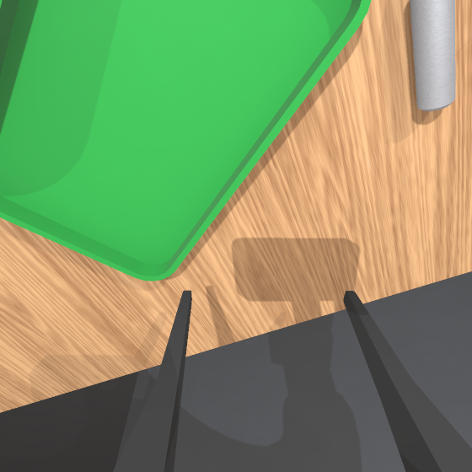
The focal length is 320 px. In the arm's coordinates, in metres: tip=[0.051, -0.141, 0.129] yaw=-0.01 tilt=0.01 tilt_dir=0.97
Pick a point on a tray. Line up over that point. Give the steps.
Tray: at (149, 114)
Where the gripper would land: (261, 251)
Gap right in the image ≈ -0.050 m
Gap up in the image ≈ 0.070 m
Image right, in the arm's axes = (cos(yaw), sin(yaw)) = (cos(-0.01), sin(-0.01)) = (1.000, -0.010)
Image up, in the arm's axes = (-sin(yaw), cos(yaw)) = (0.010, 1.000)
Move = gap right × image right + gap up × image up = -0.050 × (1.000, -0.010) + 0.070 × (0.010, 1.000) = (-0.049, 0.071) m
Target = tip + move = (0.051, -0.141) + (-0.049, 0.071) = (0.002, -0.070) m
Length of the move = √((-0.049)² + 0.071²) = 0.086 m
Lined up to begin with (within 0.02 m)? 0.086 ≥ 0.02, so no
